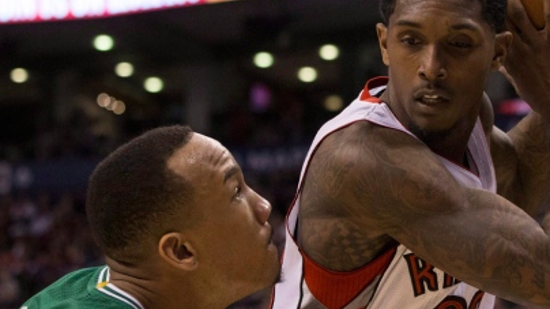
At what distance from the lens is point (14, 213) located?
63.1 ft

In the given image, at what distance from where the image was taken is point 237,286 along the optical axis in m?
2.59

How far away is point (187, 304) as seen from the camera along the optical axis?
8.33 feet

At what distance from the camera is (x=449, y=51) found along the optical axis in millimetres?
2567

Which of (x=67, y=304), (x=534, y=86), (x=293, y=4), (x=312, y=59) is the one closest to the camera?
(x=67, y=304)

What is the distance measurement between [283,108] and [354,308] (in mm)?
18922

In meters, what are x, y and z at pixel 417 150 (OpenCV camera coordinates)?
(0.36, -0.01, 2.57)

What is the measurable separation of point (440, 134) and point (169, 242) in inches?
31.5

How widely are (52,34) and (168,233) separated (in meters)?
19.0

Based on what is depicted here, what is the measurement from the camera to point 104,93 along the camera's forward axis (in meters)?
24.0

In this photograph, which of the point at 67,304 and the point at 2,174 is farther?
the point at 2,174

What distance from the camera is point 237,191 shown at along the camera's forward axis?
254cm

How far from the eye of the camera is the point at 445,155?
2835 millimetres

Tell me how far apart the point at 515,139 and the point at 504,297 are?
3.11ft

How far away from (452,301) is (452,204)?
15.9 inches

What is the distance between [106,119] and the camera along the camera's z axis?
2386 cm

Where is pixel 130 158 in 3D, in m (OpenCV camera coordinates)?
(-0.34, 0.01, 2.40)

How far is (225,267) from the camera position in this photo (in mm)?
2530

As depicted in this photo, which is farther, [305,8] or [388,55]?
[305,8]

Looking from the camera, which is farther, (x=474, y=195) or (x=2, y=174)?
(x=2, y=174)

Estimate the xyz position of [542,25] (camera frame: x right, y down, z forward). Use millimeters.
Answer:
(737, -356, 2786)

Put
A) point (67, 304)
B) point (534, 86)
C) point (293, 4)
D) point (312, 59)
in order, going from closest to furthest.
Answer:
point (67, 304) < point (534, 86) < point (293, 4) < point (312, 59)

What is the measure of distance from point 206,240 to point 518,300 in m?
0.78
